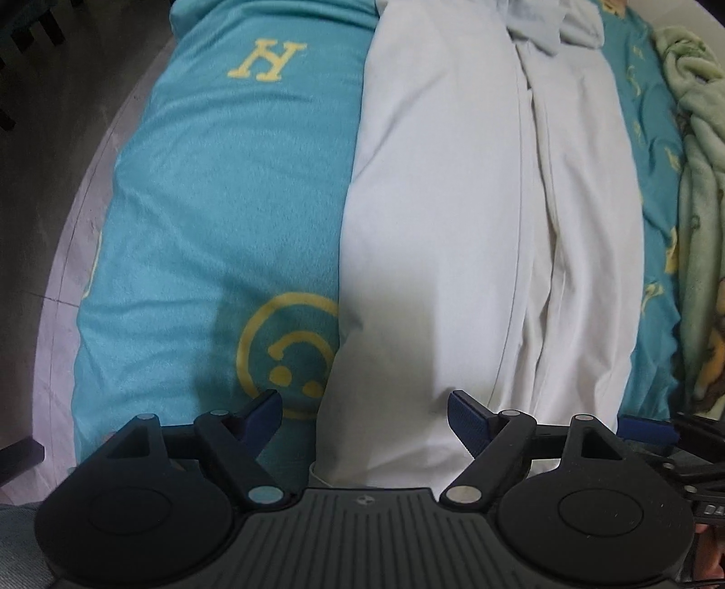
> I'd like the distance from the camera to the point at (171, 294).
0.165 m.
> What is the direct line distance between the point at (318, 550) and the point at (507, 367)?
0.163 m.
> is the point at (637, 171) further away than 0.2 m from cam
Yes.
> what is distance of the point at (459, 465) to the camera
0.173 m.
> What is the Euclidean distance between the point at (213, 445) and the point at (637, 171)?
0.456 m.
> Which is the more distant of the point at (213, 445) and the point at (318, 550)?
The point at (213, 445).
> Range to the point at (350, 411)?
0.161 m.
> dist the point at (171, 294) to the point at (459, 465)?
0.186 m.
